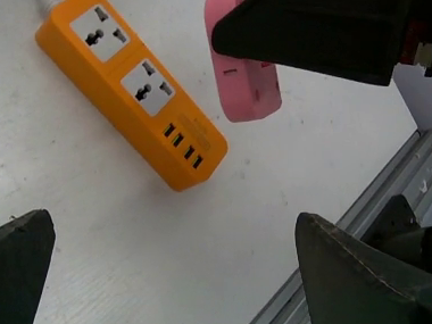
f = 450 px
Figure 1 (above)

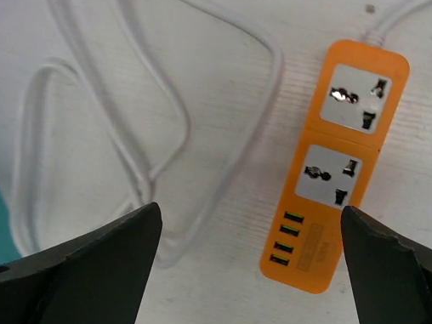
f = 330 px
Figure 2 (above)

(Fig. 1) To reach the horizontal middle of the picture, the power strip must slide right.
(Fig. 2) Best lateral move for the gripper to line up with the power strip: right.
